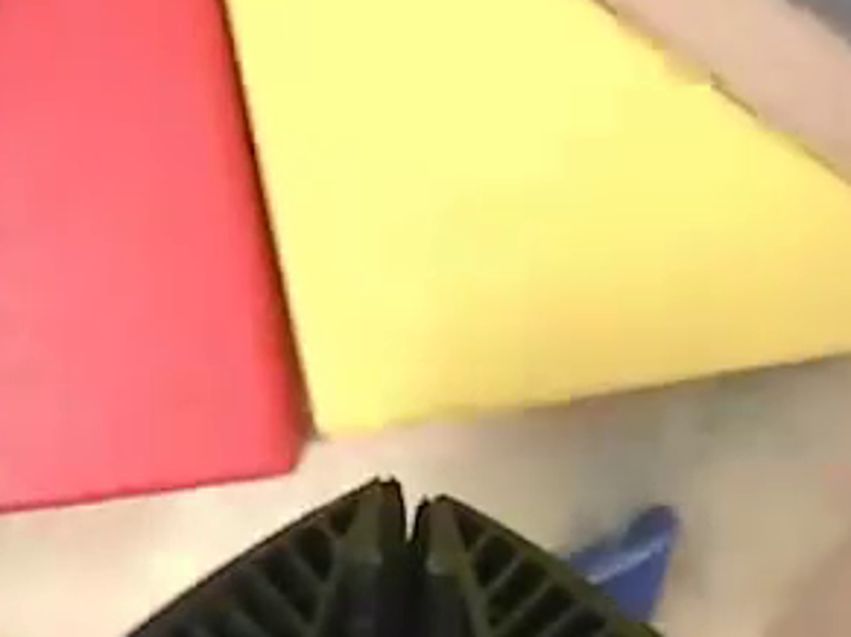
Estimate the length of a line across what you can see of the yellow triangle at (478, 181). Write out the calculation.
Actual span ≈ 4.8 cm
Opposite edges: (313, 413), (602, 9)
Span in pixels = √((602 - 313)² + (413 - 9)²) = 497 px
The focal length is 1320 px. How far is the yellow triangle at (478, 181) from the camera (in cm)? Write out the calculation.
Depth = focal length · actual span / span in pixels = 1320 · 4.8 / 497 = 12.7 cm
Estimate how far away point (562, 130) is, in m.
0.126
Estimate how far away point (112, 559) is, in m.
0.144
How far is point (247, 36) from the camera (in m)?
0.125
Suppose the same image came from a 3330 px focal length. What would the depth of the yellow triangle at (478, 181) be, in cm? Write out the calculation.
Depth = focal length · actual span / span in pixels = 3330 · 4.8 / 497 = 32.2 cm
